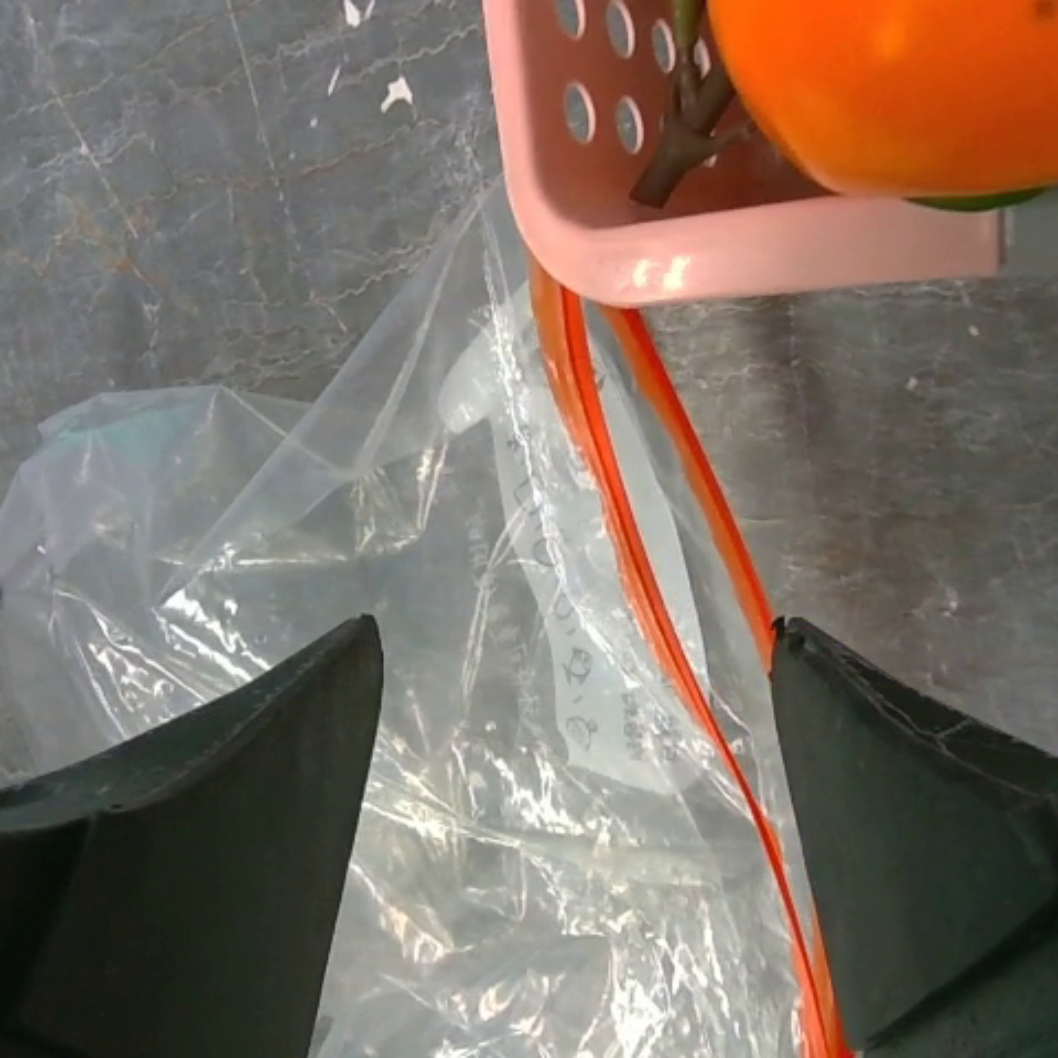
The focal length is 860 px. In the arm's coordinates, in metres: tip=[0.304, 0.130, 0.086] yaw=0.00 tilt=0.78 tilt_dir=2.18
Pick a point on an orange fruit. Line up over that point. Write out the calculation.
Orange fruit: pixel (981, 91)
Spot straight below the gripper: (718, 531)
Gap right in the image ≈ 0.060 m
Gap up in the image ≈ 0.074 m
Image right, in the arm's axes = (cos(yaw), sin(yaw)) = (cos(0.00), sin(0.00)) = (1.000, 0.000)
Image up, in the arm's axes = (-sin(yaw), cos(yaw)) = (0.000, 1.000)
Move = gap right × image right + gap up × image up = 0.060 × (1.000, 0.000) + 0.074 × (0.000, 1.000) = (0.060, 0.074) m
New position = tip + move = (0.304, 0.130) + (0.060, 0.074) = (0.364, 0.204) m
Length of the move = √(0.060² + 0.074²) = 0.095 m
Already lined up (within 0.02 m)? 0.095 ≥ 0.02, so no
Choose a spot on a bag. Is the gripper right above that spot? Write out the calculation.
Bag: pixel (411, 664)
Spot straight below the gripper: (718, 531)
Gap right in the image ≈ -0.104 m
Gap up in the image ≈ -0.059 m
Image right, in the arm's axes = (cos(yaw), sin(yaw)) = (cos(0.00), sin(0.00)) = (1.000, 0.000)
Image up, in the arm's axes = (-sin(yaw), cos(yaw)) = (0.000, 1.000)
Move = gap right × image right + gap up × image up = -0.104 × (1.000, 0.000) + (-0.059) × (0.000, 1.000) = (-0.104, -0.059) m
New position = tip + move = (0.304, 0.130) + (-0.104, -0.059) = (0.200, 0.071) m
Length of the move = √((-0.104)² + (-0.059)²) = 0.120 m
Lined up (within 0.02 m)? 0.120 ≥ 0.02, so no
